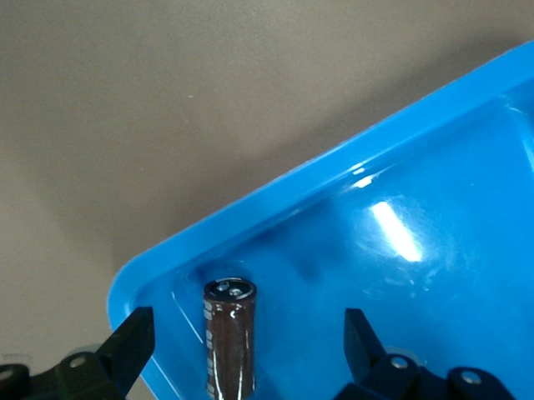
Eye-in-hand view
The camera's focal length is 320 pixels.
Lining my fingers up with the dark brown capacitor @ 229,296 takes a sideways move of 1 centimeter to the left.
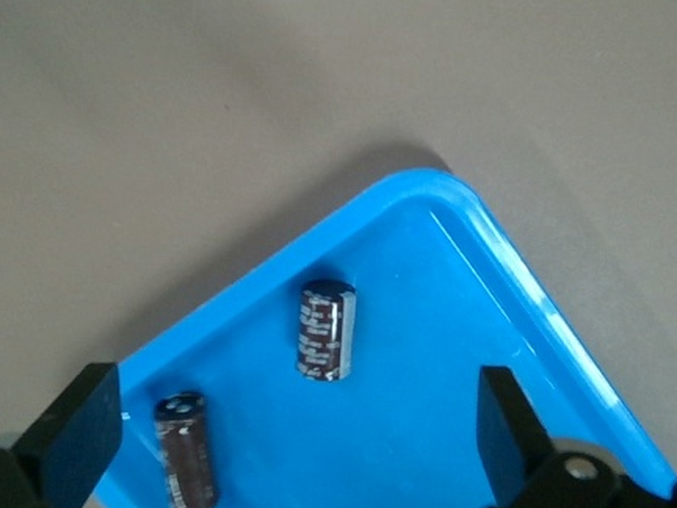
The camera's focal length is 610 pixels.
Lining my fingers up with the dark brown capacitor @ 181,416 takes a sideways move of 7 centimeters to the left.
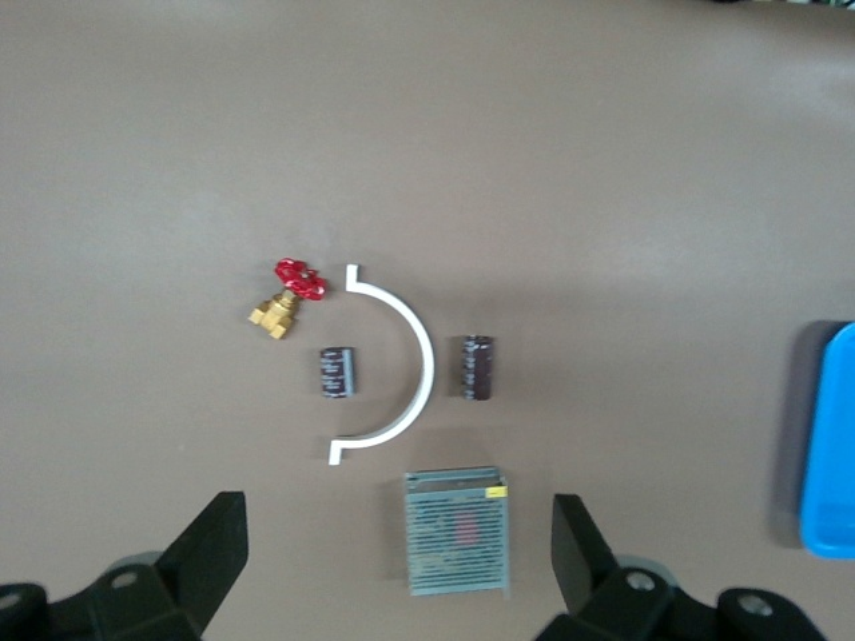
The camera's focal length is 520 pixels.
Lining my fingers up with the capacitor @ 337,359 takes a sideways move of 8 centimeters to the left.
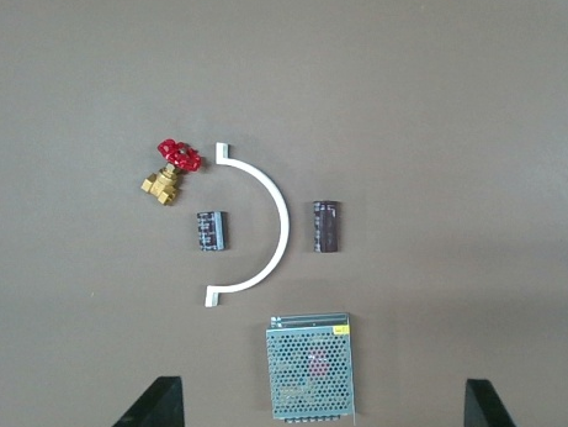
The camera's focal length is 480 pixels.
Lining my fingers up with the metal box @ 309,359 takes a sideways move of 4 centimeters to the left.
